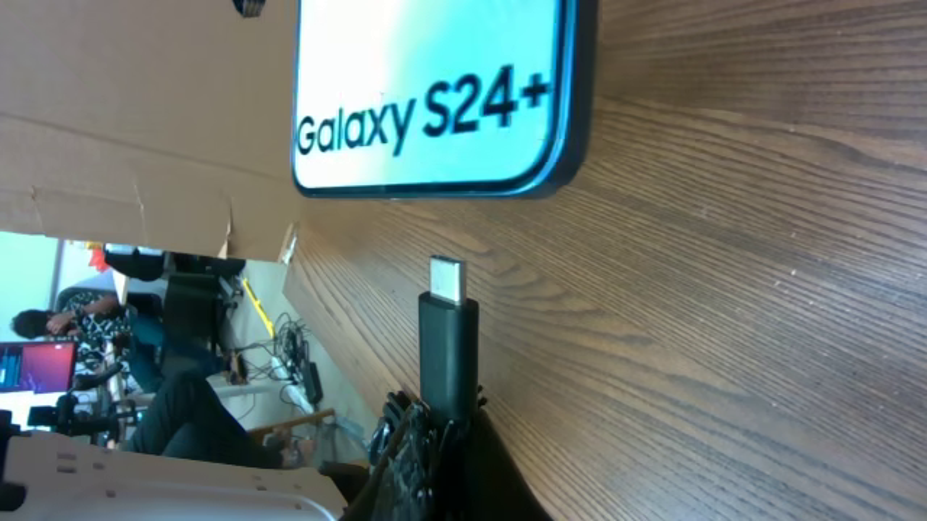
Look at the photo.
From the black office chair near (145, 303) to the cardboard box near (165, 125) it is 327.1 cm.
